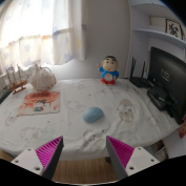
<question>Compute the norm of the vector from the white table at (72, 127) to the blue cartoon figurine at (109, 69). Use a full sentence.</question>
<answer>The Euclidean distance from the white table at (72, 127) to the blue cartoon figurine at (109, 69) measures 44.1 centimetres.</answer>
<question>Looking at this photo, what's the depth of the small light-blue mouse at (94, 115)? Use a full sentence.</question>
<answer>The distance between the lens and the small light-blue mouse at (94, 115) is 40.0 centimetres.</answer>
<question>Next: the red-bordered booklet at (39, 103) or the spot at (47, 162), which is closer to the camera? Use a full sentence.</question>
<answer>Out of the red-bordered booklet at (39, 103) and the spot at (47, 162), closest to the camera is the spot at (47, 162).</answer>
